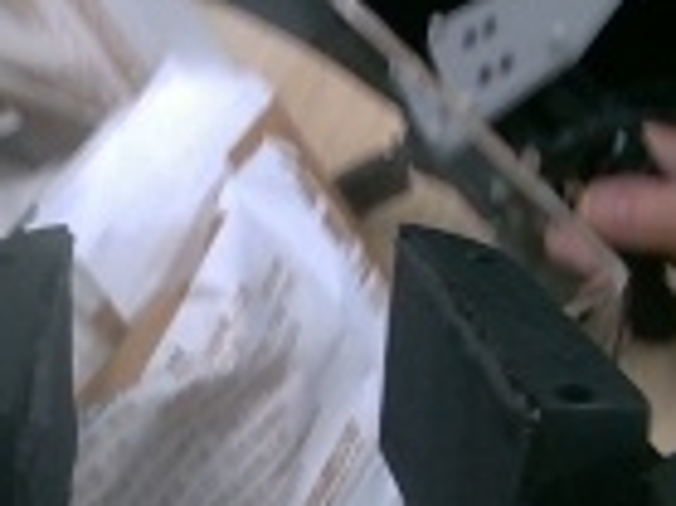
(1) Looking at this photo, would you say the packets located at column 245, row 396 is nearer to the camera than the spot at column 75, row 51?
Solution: Yes.
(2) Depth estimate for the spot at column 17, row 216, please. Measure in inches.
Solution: Roughly 5.0 inches.
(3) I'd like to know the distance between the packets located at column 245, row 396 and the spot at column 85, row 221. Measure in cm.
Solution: Roughly 2.8 centimetres.
